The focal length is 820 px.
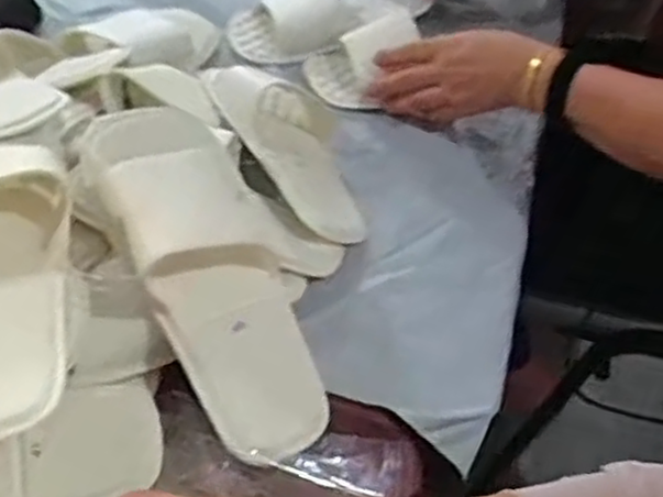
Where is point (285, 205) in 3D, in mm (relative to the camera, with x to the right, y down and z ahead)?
(-39, -37, 690)

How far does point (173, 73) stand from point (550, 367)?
59.8 cm

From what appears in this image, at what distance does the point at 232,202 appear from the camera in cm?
61.6

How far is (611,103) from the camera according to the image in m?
0.672

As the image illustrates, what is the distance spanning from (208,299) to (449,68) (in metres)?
0.326

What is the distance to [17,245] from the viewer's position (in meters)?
0.576

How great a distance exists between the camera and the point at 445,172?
0.759 m

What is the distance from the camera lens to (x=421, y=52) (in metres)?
0.752

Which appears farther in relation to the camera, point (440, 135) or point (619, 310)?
point (619, 310)

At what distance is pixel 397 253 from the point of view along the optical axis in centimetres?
69.9

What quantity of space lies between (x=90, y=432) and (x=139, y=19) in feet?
1.361

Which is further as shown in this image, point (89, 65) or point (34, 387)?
point (89, 65)

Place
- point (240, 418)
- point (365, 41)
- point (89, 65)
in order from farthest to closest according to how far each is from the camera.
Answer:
point (365, 41), point (89, 65), point (240, 418)

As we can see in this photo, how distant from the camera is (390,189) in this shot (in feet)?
2.418

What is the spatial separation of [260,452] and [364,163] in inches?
11.58

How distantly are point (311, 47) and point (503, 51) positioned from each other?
0.248 m

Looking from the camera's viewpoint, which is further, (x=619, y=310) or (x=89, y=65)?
(x=619, y=310)

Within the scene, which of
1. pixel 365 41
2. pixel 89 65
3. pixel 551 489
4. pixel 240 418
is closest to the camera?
pixel 551 489

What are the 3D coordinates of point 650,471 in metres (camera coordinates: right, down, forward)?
(0.178, 0.124, 0.457)

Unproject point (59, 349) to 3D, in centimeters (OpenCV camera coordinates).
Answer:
(-17.0, 6.3, 50.9)

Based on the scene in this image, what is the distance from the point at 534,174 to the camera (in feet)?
2.481

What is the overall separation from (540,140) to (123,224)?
39.0 cm

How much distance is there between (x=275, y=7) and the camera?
0.859m
